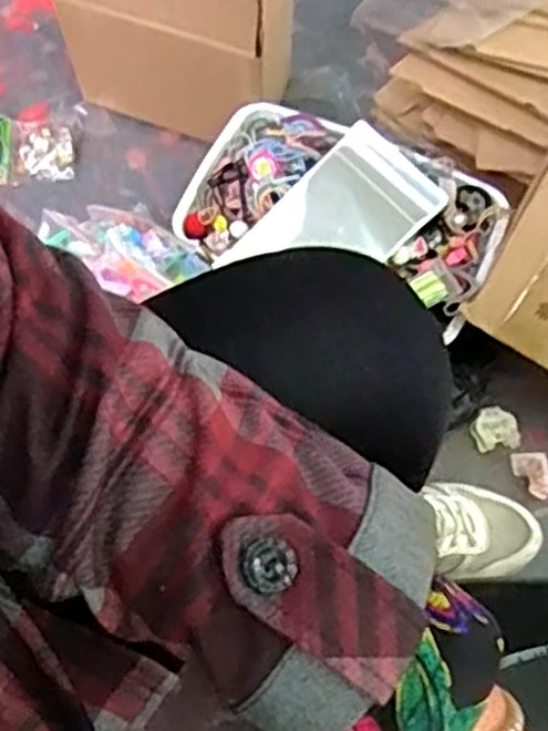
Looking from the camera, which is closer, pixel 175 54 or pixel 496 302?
pixel 496 302

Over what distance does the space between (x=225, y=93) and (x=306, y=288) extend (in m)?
0.580

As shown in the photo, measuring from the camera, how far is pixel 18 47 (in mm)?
1001

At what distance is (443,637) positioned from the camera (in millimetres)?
265

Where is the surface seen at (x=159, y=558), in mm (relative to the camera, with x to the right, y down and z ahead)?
(-37, 63, 260)

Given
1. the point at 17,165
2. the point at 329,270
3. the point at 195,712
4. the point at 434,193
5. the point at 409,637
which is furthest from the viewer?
the point at 17,165

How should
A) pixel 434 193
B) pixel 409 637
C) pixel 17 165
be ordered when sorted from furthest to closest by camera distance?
pixel 17 165 → pixel 434 193 → pixel 409 637

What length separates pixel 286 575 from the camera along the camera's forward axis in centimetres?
25.4

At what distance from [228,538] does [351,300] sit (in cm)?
14.3

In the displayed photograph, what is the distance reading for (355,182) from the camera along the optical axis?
767 millimetres

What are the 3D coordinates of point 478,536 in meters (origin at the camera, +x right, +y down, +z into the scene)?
(0.178, 0.150, 0.725)

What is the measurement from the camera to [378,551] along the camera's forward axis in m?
0.269

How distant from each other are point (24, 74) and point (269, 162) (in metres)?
0.387

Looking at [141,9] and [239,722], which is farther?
[141,9]

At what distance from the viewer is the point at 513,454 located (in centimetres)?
81.7

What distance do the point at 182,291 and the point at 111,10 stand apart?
22.24 inches

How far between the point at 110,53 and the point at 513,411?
564mm

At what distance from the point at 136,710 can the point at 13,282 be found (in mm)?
233

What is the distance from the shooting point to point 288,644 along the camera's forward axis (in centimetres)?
25.4

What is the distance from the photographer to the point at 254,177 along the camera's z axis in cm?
79.4

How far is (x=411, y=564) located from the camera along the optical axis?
27.1 cm

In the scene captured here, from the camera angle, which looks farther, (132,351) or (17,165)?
(17,165)

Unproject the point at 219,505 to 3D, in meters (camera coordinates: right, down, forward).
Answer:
(-0.017, 0.045, 0.258)
